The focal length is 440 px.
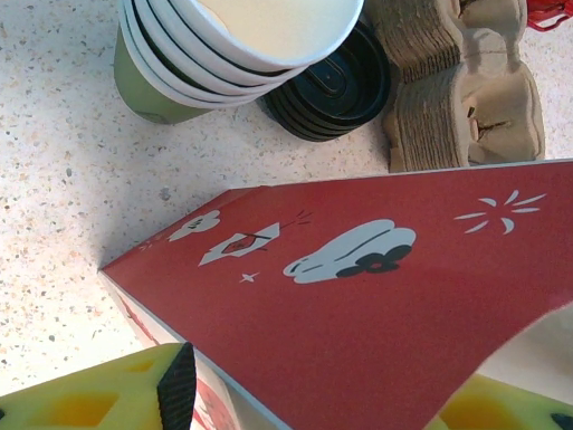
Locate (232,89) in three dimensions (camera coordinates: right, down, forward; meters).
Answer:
(-0.023, -0.053, 0.181)

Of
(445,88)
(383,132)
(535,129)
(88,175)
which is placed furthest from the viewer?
(383,132)

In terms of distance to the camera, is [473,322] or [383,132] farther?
[383,132]

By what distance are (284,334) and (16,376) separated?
238 mm

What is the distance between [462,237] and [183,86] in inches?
5.41

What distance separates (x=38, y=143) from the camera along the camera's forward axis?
26.5 cm

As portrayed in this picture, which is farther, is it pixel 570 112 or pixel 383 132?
pixel 570 112

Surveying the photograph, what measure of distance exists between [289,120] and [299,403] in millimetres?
265

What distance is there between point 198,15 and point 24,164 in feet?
0.598

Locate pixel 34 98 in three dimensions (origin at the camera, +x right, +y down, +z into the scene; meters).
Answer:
(-0.159, -0.073, 0.264)

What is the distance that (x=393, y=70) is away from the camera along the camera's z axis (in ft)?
1.233

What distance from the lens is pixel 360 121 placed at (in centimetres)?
31.8

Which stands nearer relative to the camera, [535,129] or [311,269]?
[311,269]

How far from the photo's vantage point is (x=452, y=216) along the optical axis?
11.3cm

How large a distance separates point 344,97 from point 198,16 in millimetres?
204

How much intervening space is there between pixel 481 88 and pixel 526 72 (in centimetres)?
3.4

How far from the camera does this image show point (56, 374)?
268 millimetres

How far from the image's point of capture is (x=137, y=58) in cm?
19.4

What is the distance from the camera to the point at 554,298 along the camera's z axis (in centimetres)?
7.3

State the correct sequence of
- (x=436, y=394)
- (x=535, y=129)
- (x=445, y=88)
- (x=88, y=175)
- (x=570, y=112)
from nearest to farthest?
(x=436, y=394) → (x=88, y=175) → (x=445, y=88) → (x=535, y=129) → (x=570, y=112)

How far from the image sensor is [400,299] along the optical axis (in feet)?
0.296

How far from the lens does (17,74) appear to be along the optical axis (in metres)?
0.259

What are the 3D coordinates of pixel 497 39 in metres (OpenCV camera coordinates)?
(0.160, -0.133, 0.331)
